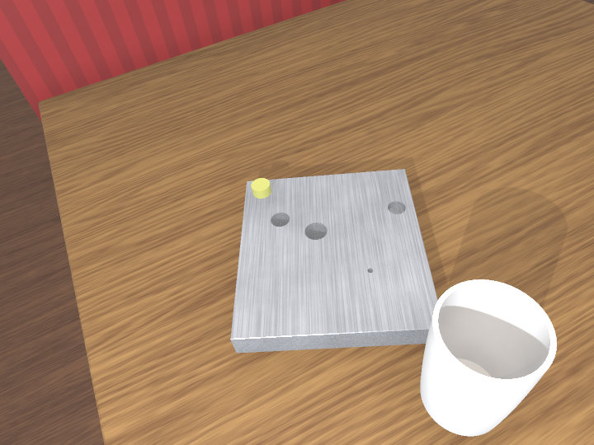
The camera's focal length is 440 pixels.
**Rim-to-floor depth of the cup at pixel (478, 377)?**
about 91 mm

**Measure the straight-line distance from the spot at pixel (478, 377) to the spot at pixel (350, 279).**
about 141 mm

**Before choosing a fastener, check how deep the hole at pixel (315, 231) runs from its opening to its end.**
about 21 mm

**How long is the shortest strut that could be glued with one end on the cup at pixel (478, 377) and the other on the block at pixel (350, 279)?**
about 9 mm

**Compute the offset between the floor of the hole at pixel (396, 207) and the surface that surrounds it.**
about 7 mm

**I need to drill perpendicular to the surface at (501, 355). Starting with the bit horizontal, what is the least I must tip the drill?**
about 3°

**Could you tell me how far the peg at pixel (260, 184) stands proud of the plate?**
about 10 mm

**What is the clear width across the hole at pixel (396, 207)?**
about 16 mm

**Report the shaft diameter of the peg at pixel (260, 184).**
about 18 mm

